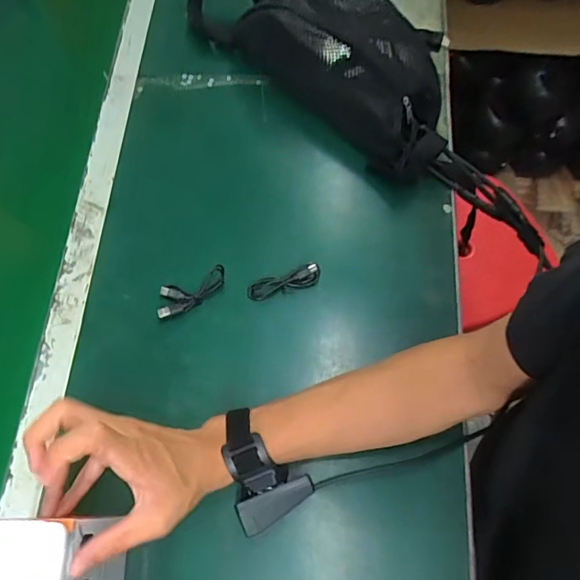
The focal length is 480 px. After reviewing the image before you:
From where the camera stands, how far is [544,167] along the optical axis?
3.613 ft

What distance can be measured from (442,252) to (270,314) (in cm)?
19.5

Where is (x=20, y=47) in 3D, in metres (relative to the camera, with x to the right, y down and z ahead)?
(-0.459, -0.410, 0.834)

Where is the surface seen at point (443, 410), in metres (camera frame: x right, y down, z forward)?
(0.126, 0.100, 0.396)

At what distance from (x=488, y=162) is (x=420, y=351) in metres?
0.820

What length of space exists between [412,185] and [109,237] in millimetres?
344

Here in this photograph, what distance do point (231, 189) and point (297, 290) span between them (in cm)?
15.4

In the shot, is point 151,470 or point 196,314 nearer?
point 151,470

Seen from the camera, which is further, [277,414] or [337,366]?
[337,366]

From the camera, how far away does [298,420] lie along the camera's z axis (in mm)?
395

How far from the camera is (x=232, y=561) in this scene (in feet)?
1.320

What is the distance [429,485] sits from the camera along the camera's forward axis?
0.418 meters

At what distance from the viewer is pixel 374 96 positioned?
1.796ft

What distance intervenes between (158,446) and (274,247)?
0.253m

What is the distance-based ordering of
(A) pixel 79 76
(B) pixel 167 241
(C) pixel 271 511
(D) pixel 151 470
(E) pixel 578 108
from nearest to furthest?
(D) pixel 151 470 → (C) pixel 271 511 → (B) pixel 167 241 → (A) pixel 79 76 → (E) pixel 578 108

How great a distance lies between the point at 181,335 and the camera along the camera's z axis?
1.587 ft

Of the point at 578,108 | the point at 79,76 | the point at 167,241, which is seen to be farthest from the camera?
the point at 578,108

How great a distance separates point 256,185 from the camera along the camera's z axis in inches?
22.32

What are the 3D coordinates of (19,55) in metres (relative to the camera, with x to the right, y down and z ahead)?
(-0.462, -0.398, 0.836)

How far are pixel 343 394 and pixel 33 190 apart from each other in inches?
29.88

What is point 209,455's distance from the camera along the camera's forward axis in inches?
15.23

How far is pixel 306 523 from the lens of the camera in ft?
1.362
